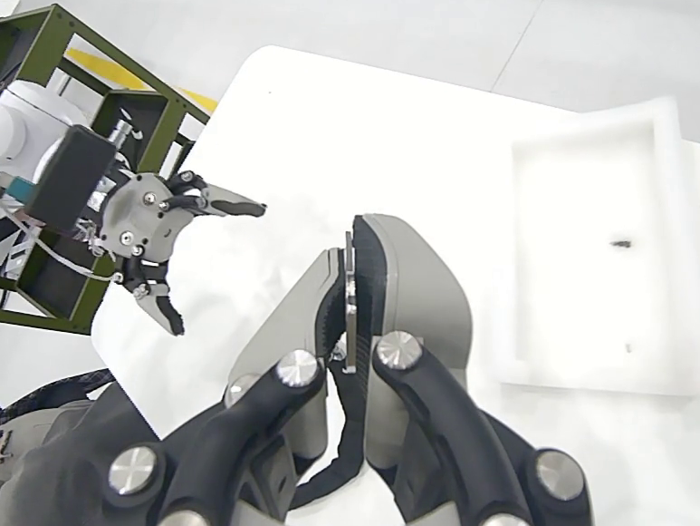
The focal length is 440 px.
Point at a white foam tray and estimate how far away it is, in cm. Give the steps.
Location: (596, 313)
Edge pixels: (601, 389), (619, 108)
Apparent span = √((619 − 601)² + (389 − 108)²) = 282 px
Actual span ≈ 25.2 cm
Depth = focal length × actual span ÷ apparent span = 440 × 25.2 ÷ 282 = 39.3 cm
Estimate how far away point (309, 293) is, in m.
0.111
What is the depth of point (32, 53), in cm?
84.0
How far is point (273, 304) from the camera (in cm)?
57.0
